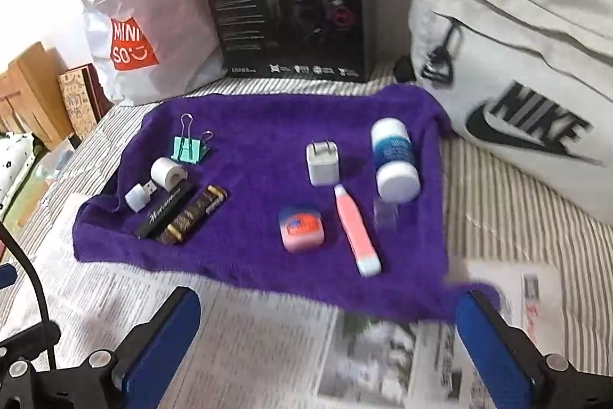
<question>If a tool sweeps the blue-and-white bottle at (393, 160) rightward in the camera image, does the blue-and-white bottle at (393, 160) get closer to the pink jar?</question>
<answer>no</answer>
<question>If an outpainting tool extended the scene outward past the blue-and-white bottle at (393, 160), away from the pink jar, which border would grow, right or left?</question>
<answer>right</answer>
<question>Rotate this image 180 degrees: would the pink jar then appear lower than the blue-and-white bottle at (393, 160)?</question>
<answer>no</answer>
